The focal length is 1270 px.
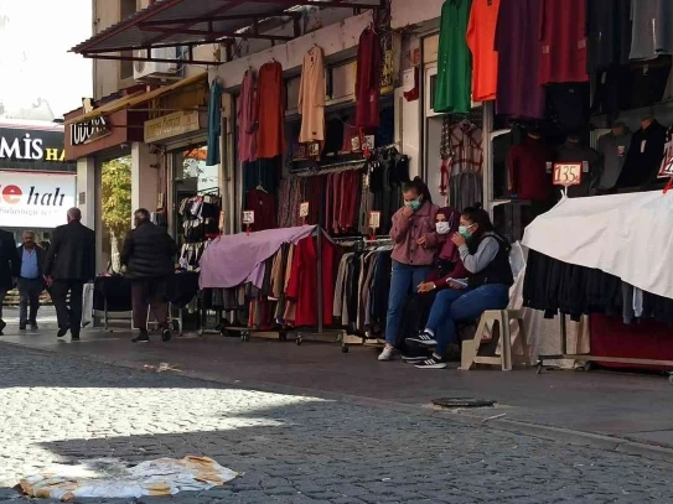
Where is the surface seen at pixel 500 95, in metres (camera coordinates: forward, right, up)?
(13.65, 1.77, 1.69)

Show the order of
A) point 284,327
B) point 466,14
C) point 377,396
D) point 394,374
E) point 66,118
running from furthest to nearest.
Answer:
point 66,118 > point 284,327 > point 466,14 > point 394,374 > point 377,396

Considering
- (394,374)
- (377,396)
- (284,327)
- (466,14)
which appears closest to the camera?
(377,396)

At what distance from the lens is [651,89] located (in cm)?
1335

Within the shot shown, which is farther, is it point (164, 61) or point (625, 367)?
point (164, 61)

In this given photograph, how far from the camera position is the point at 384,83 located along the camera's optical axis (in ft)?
53.6

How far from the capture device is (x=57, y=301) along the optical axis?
1935 cm

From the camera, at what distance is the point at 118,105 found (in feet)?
77.5

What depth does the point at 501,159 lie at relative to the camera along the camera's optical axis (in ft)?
48.6

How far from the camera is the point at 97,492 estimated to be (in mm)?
5799

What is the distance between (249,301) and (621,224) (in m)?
7.53

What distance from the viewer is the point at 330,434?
812 cm

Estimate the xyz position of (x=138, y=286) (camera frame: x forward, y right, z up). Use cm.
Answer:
(1825, -285, -50)

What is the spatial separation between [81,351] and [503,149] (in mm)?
6111

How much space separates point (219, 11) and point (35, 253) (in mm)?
6539

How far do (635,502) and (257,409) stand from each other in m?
4.27

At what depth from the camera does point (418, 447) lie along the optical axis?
749 cm

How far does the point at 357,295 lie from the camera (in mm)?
15334

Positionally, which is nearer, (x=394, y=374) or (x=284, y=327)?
(x=394, y=374)

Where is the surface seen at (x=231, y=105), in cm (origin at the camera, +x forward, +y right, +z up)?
(2052, -170, 236)

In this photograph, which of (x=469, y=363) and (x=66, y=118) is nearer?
(x=469, y=363)

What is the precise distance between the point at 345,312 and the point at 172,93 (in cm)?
898

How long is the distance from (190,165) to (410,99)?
27.2ft
